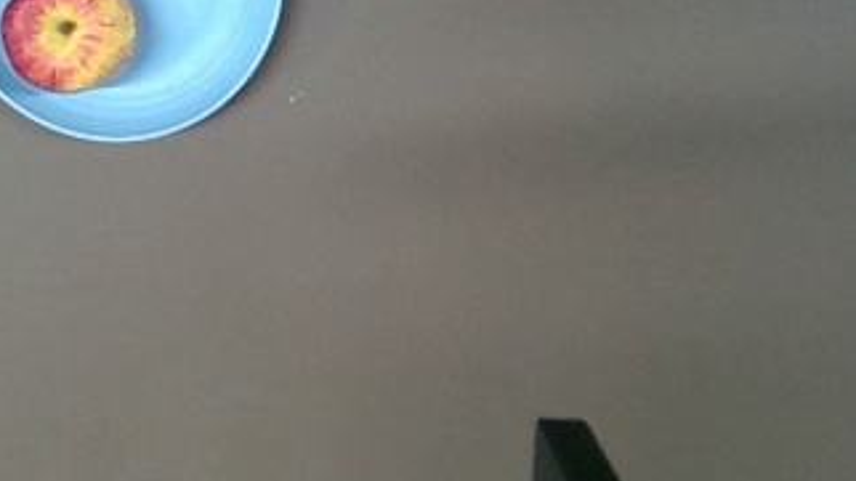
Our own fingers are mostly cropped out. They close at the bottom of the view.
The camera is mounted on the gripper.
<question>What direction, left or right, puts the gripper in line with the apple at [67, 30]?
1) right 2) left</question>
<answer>2) left</answer>
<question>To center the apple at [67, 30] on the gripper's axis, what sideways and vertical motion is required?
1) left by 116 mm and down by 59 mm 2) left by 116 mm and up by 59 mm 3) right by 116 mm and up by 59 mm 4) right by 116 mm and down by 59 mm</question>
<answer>2) left by 116 mm and up by 59 mm</answer>
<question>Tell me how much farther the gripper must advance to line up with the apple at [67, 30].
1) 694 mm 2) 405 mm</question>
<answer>2) 405 mm</answer>
